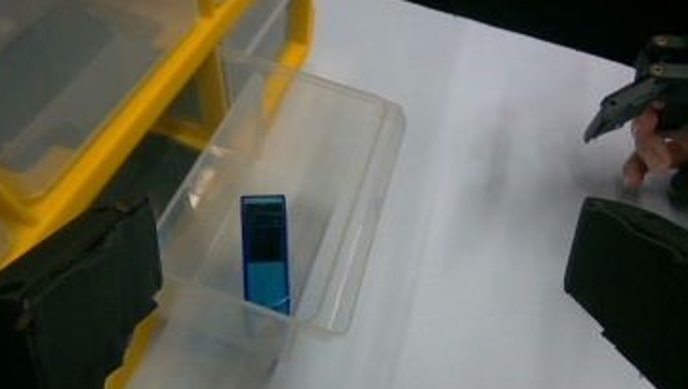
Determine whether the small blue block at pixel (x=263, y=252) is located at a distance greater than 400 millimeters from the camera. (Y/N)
N

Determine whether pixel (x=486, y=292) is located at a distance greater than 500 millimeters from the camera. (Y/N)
N

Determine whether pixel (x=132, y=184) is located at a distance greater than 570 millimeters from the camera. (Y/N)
N

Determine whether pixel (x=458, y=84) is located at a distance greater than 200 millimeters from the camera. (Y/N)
Y

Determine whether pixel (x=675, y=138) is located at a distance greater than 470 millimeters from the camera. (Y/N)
N

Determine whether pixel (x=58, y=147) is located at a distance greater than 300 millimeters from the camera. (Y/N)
N

